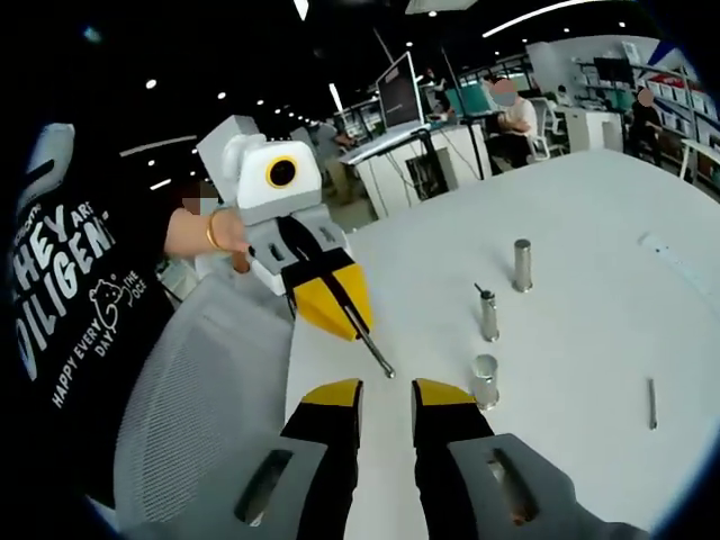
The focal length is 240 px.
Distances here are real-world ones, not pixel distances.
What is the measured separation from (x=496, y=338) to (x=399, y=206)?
191.1cm

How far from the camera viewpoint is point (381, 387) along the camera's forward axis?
0.760ft

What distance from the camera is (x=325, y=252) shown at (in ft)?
0.57

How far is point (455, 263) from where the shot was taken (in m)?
0.35

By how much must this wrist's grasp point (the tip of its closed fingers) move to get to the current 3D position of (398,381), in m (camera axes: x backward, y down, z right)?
(-0.105, 0.051, 0.021)

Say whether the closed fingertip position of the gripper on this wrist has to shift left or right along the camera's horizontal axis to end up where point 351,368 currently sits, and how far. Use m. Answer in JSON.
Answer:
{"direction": "left", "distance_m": 0.031}

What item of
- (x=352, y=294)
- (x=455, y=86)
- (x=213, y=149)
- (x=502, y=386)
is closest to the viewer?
(x=352, y=294)

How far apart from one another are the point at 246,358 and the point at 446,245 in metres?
0.37

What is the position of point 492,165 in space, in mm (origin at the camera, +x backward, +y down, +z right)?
(-2112, -1143, 1243)

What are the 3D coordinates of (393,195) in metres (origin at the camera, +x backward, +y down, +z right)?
(-1.960, -0.676, 0.160)

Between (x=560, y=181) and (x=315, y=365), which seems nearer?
(x=315, y=365)

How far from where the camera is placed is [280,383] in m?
0.31

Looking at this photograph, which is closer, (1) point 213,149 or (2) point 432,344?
(2) point 432,344

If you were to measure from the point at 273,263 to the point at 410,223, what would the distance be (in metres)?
0.40

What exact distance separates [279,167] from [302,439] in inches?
6.91

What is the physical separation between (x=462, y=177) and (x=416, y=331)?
6.690ft

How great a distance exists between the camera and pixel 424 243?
16.64 inches

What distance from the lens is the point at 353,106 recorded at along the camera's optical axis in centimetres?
413.6

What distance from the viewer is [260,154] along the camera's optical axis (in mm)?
148

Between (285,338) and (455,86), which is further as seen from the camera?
(455,86)

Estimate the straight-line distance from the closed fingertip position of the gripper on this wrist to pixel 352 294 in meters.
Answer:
0.06

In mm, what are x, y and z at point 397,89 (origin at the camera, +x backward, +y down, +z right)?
(-603, -602, 75)

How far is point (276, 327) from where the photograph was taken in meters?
0.37

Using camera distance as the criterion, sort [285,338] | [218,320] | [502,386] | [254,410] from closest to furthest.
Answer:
[502,386], [254,410], [218,320], [285,338]

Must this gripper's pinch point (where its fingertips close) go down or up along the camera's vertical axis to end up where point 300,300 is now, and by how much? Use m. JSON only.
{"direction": "up", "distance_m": 0.045}

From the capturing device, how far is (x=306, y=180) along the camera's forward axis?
185 millimetres

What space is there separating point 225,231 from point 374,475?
0.31m
